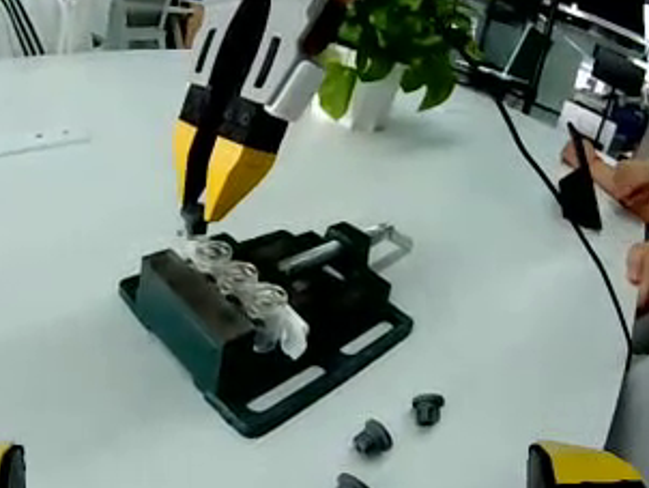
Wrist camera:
Is the distance from the camera to the point at (200, 392) smaller than the distance from the camera to the point at (570, 469)?
(A) No (B) Yes
Answer:
(A)
Depth estimate for the point at (450, 162), please.
(A) 709 mm (B) 3067 mm (C) 6378 mm (D) 1474 mm
Answer:
(A)
Which sits closer to the camera, the point at (510, 463) or the point at (635, 123), in this frame?
(A) the point at (510, 463) (B) the point at (635, 123)
Answer:
(A)
Report the point-to-point distance between the vise at pixel (205, 321) and the point at (450, 162).
(A) 591 mm (B) 329 mm (C) 1061 mm
Answer:
(A)
what depth is the vise at pixel (205, 321) at
(A) 648 mm (B) 365 mm (C) 205 mm (D) 1153 mm
Answer:
(C)
